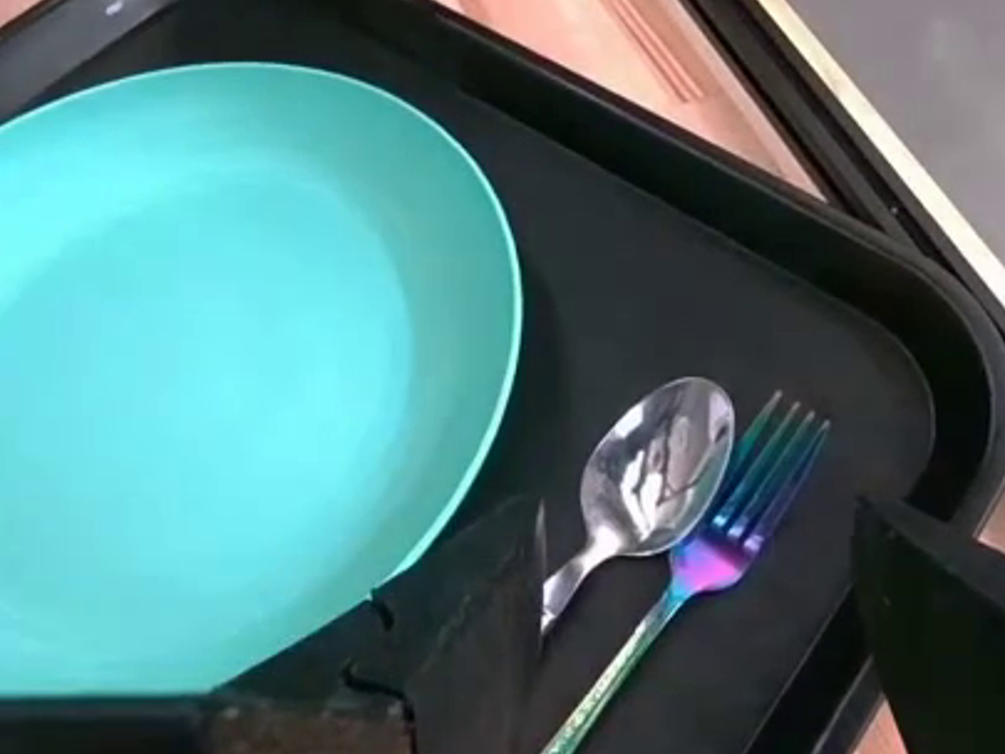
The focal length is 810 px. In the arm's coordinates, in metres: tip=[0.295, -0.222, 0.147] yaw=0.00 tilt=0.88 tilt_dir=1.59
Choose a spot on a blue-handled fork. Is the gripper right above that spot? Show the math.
Blue-handled fork: at (743, 499)
Where the gripper would land: (676, 702)
Error right in the image ≈ 0.023 m
Error up in the image ≈ 0.061 m
Image right, in the arm's axes = (cos(yaw), sin(yaw)) = (cos(0.00), sin(0.00)) = (1.000, 0.000)
Image up, in the arm's axes = (-sin(yaw), cos(yaw)) = (0.000, 1.000)
Move = error right × image right + error up × image up = 0.023 × (1.000, 0.000) + 0.061 × (0.000, 1.000) = (0.023, 0.061) m
New position = tip + move = (0.295, -0.222) + (0.023, 0.061) = (0.318, -0.161) m
Distance to move = √(0.023² + 0.061²) = 0.065 m
Lined up (within 0.02 m)? 0.065 ≥ 0.02, so no
